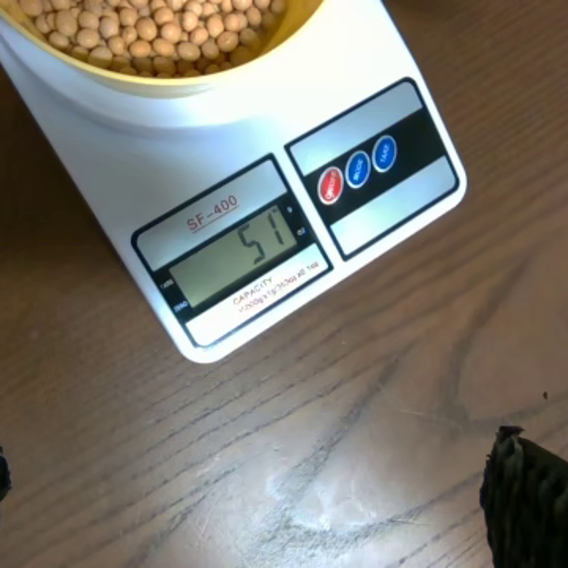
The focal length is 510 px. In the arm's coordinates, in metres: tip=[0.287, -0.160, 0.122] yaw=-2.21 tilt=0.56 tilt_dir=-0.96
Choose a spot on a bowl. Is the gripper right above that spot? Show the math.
Bowl: pixel (142, 70)
Spot straight below the gripper: (189, 381)
Offset right in the image ≈ -0.022 m
Offset up in the image ≈ 0.110 m
Image right, in the arm's axes = (cos(yaw), sin(yaw)) = (cos(-2.21), sin(-2.21)) = (-0.597, -0.803)
Image up, in the arm's axes = (-sin(yaw), cos(yaw)) = (0.803, -0.597)
Move = offset right × image right + offset up × image up = -0.022 × (-0.597, -0.803) + 0.110 × (0.803, -0.597) = (0.101, -0.048) m
Target = tip + move = (0.287, -0.160) + (0.101, -0.048) = (0.388, -0.208) m
Length of the move = √(0.101² + (-0.048)²) = 0.112 m
Lined up (within 0.02 m)? 0.112 ≥ 0.02, so no
